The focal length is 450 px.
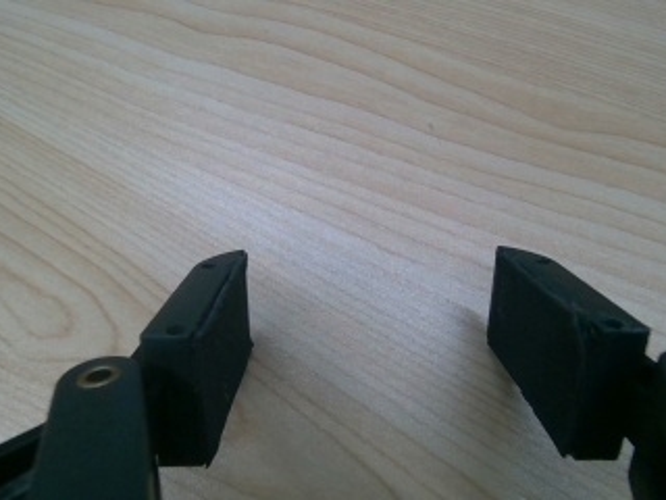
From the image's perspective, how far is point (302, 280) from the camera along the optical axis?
11.7cm

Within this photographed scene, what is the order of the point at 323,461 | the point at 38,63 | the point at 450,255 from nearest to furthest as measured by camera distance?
the point at 323,461 → the point at 450,255 → the point at 38,63

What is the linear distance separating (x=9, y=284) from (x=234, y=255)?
70 mm

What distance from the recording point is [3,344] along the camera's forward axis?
0.108m

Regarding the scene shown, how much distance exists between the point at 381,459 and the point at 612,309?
2.16 inches

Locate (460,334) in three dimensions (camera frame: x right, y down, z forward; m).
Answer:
(0.031, 0.020, 0.109)

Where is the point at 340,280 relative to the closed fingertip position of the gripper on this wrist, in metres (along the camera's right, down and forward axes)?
(-0.007, 0.001, 0.004)

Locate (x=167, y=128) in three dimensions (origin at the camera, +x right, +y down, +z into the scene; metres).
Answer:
(-0.053, -0.039, 0.145)

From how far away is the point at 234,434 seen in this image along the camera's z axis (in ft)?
0.320

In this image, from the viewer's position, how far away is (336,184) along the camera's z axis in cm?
13.3

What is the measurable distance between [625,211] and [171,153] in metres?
0.135

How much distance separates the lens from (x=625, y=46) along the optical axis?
165mm

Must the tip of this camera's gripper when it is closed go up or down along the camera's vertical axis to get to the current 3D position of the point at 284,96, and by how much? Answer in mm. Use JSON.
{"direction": "up", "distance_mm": 58}

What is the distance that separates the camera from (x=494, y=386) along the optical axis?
0.103 m

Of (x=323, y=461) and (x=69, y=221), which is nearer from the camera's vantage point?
(x=323, y=461)

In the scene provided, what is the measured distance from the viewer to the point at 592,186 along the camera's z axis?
0.132 meters

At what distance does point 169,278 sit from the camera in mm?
117

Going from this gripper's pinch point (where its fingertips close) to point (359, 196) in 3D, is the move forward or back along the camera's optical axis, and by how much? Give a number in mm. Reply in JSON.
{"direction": "forward", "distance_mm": 18}

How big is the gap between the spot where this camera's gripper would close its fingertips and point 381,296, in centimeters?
0.7

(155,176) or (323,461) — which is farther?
(155,176)

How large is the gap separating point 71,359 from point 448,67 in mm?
147

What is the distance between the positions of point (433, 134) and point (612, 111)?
0.200ft

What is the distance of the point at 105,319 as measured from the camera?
4.38 inches

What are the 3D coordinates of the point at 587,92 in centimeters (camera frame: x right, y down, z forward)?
(8.6, -5.3, 15.2)

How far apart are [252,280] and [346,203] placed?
3.5cm

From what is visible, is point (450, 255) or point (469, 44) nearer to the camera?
point (450, 255)

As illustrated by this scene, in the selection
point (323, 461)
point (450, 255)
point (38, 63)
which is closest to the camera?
point (323, 461)
